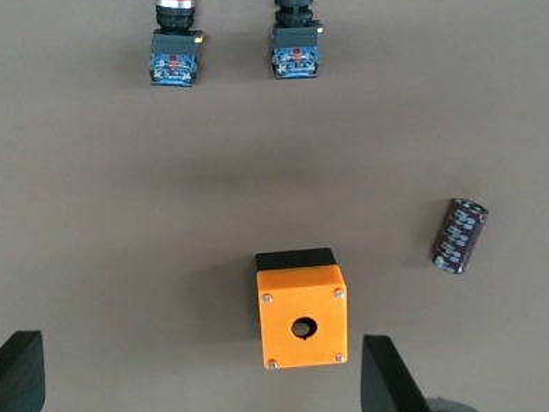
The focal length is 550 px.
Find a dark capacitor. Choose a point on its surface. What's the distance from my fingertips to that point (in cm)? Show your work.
Where the fingertips would meet: at (207, 349), depth ≈ 16.4 cm
Dark capacitor: at (461, 232), depth ≈ 47.3 cm
Ahead = object depth − fingertip depth = 47.3 − 16.4 = 30.9 cm
Right of the fingertips ≈ 20.1 cm
Down from the fingertips ≈ 1.1 cm
Straight-line distance = √(ahead² + right² + down²) = √(30.9² + 20.1² + 1.1²) = 36.9 cm
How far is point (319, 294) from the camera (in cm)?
44.1
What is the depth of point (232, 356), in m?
0.533
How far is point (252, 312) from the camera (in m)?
0.518
